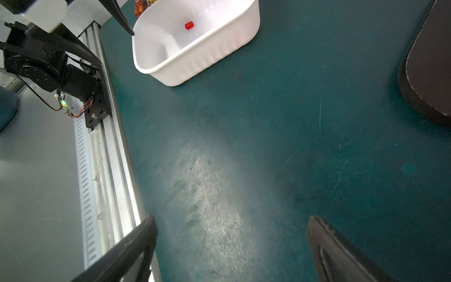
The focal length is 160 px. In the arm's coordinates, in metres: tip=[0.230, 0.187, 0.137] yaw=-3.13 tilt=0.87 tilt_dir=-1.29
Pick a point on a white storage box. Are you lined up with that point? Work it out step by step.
White storage box: pixel (168, 39)
Going straight down, the gripper lands at: (259, 214)
Gap right in the picture ≈ -0.181 m
Gap up in the picture ≈ 0.336 m
Picture right, in the arm's axes = (cos(yaw), sin(yaw)) = (cos(-3.13), sin(-3.13)) = (-1.000, -0.012)
Picture up, in the arm's axes = (-sin(yaw), cos(yaw)) = (0.012, -1.000)
Move = gap right * picture right + gap up * picture up = -0.181 * (-1.000, -0.012) + 0.336 * (0.012, -1.000) = (0.185, -0.334) m
Target = tip + move = (0.230, 0.187) + (0.185, -0.334) = (0.415, -0.147) m
Distance to move = sqrt(0.185^2 + (-0.334)^2) = 0.382 m
Lined up (within 0.02 m)? 0.382 >= 0.02, so no
